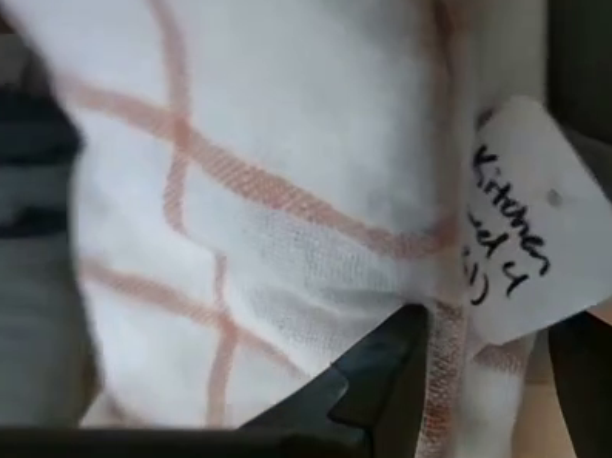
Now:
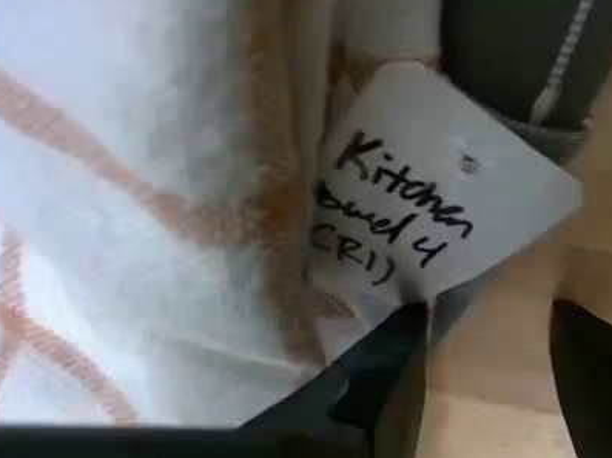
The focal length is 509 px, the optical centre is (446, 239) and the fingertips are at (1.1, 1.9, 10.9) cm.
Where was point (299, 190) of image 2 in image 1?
[457, 221]
